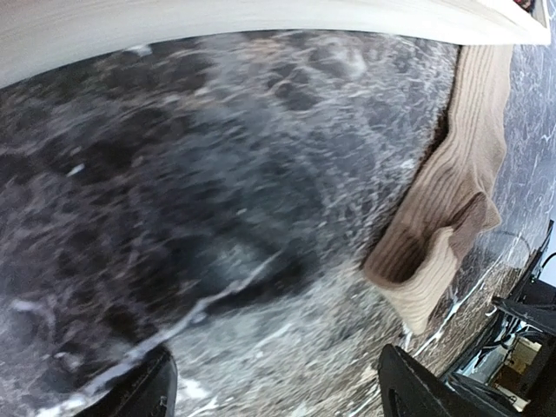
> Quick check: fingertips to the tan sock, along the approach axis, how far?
6.9 centimetres
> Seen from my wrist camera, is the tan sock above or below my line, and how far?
Up by 2.9 centimetres
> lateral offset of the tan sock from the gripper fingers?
Right by 9.3 centimetres
